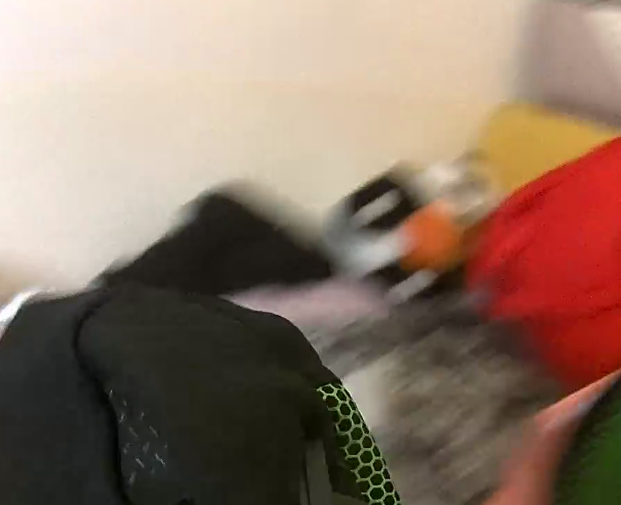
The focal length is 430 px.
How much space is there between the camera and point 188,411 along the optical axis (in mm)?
97

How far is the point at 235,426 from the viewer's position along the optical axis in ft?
0.320

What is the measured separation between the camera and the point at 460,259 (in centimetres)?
55.6

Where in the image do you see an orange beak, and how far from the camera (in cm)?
[409,230], 56.4 cm

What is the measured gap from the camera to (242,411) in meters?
0.102

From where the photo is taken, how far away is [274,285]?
0.541 metres

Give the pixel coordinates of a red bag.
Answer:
[590, 258]

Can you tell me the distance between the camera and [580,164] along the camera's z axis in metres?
0.501

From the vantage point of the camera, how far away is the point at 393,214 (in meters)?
0.575

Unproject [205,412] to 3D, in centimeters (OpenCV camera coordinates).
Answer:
(-2.5, 3.8, 9.8)

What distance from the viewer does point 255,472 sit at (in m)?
0.089
